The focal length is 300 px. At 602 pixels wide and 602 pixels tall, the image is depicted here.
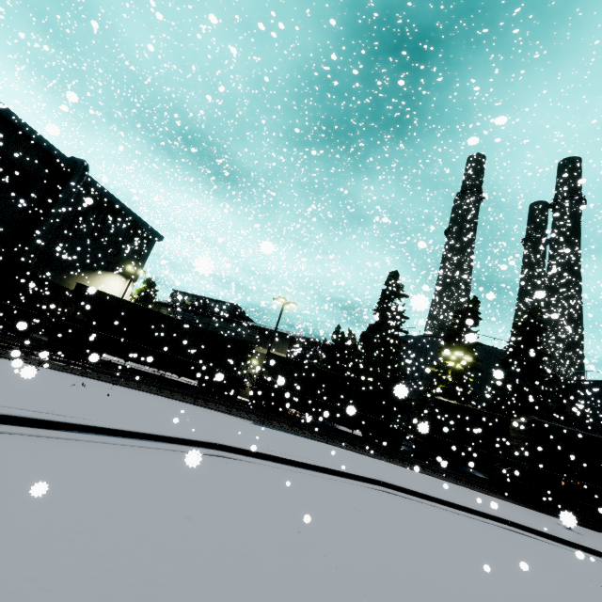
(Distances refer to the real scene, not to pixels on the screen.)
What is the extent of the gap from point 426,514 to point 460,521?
5.35 ft

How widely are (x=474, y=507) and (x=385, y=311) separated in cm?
2584

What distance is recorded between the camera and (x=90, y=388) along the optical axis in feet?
36.3

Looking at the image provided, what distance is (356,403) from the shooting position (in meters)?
23.5

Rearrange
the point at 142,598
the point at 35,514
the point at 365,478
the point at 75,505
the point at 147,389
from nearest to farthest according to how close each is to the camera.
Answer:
the point at 142,598, the point at 35,514, the point at 75,505, the point at 365,478, the point at 147,389

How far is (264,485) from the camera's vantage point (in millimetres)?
7574

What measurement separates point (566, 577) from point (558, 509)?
13042 millimetres

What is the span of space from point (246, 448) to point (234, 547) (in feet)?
17.3

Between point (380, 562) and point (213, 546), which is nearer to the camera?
point (213, 546)

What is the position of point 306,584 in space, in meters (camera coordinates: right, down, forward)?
(0.07, 3.91, 4.15)

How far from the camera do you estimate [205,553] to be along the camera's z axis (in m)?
4.13

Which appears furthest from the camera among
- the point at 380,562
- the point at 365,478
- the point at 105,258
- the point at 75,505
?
the point at 105,258

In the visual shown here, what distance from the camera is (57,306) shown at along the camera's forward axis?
30328mm

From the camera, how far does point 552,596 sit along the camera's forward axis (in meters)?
6.45

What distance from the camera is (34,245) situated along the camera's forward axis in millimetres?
25875

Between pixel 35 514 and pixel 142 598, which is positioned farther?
pixel 35 514

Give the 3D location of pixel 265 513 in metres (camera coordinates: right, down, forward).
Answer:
(-0.71, 4.24, 6.02)

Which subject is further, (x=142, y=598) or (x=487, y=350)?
(x=487, y=350)

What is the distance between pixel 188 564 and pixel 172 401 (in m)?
12.7

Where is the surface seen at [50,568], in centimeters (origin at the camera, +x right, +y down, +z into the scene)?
(-256, 273, 307)

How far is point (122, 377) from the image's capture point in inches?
617

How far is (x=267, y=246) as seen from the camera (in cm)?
359

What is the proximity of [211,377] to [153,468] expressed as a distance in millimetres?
15636
